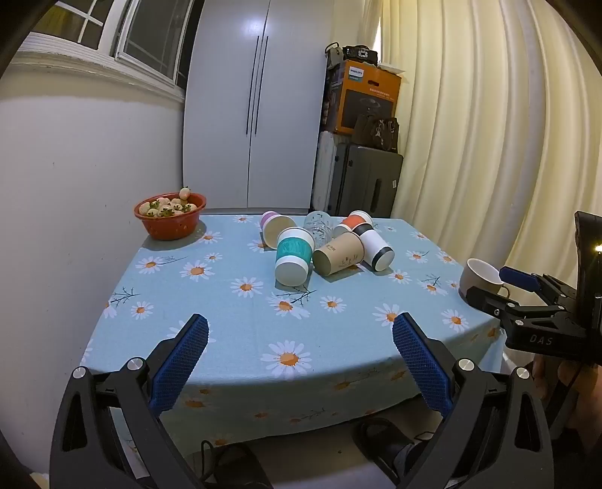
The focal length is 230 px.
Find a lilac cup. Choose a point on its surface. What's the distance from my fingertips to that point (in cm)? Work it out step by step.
Where the fingertips would meet: at (301, 312), depth ≈ 13.1 cm
Lilac cup: at (273, 228), depth ≈ 48.1 cm
Ahead = object depth - fingertip depth = 48.1 - 13.1 = 35.0 cm
Right of the fingertips ≈ -6.0 cm
Down from the fingertips ≈ -8.4 cm
Straight-line distance = √(ahead² + right² + down²) = √(35.0² + (-6.0)² + (-8.4)²) = 36.5 cm
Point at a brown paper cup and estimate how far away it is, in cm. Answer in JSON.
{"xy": [339, 253], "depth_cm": 41.7}
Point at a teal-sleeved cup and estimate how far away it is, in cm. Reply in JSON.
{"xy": [294, 256], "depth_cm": 37.7}
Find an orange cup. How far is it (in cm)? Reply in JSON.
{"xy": [354, 222], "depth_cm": 54.1}
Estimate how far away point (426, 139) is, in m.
1.111
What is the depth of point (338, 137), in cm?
144.3
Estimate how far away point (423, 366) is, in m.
0.077
